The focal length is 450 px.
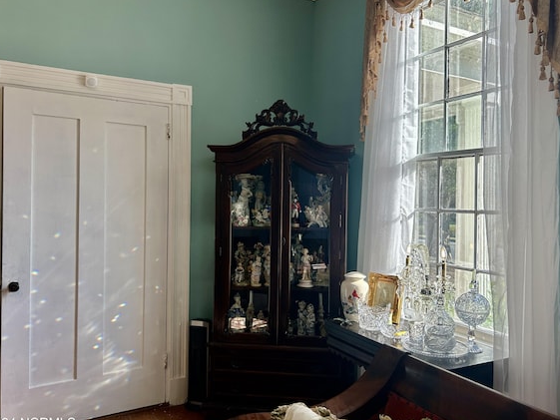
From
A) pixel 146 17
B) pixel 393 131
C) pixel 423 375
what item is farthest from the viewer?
pixel 146 17

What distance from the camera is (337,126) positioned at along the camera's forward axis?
3094 millimetres

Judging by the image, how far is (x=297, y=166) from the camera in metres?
2.72

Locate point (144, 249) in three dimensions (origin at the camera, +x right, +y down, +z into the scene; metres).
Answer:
(-0.86, 0.25, 2.91)

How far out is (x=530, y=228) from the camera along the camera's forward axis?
5.56ft

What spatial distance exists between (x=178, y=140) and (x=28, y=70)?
2.99ft

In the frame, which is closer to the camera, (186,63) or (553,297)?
(553,297)

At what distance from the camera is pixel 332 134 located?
10.3 feet

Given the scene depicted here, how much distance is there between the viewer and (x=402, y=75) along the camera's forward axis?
8.05ft

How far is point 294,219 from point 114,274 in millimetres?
1160

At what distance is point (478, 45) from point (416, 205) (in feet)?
2.78

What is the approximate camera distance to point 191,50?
9.96ft

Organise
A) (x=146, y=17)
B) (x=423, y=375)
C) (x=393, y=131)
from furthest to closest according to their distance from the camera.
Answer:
1. (x=146, y=17)
2. (x=393, y=131)
3. (x=423, y=375)

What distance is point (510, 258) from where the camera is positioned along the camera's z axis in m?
1.75

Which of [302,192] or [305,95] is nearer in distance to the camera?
[302,192]

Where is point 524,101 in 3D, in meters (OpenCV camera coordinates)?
(0.95, -0.42, 1.74)

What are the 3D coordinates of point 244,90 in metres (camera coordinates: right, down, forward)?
(-0.25, -0.84, 3.20)

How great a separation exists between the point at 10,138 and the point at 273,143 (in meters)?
1.45

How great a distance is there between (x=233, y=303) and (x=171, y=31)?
180 cm

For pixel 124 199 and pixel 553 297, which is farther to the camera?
pixel 124 199

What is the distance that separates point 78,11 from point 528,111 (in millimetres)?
2502

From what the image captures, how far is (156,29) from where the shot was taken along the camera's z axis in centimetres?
293

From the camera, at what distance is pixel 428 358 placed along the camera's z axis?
5.78 feet
